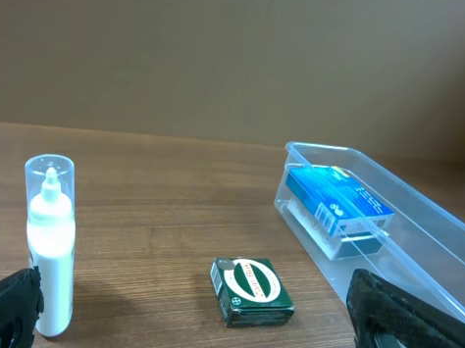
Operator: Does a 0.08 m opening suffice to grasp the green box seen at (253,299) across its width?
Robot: yes
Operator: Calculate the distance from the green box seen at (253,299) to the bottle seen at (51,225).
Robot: about 0.185 m
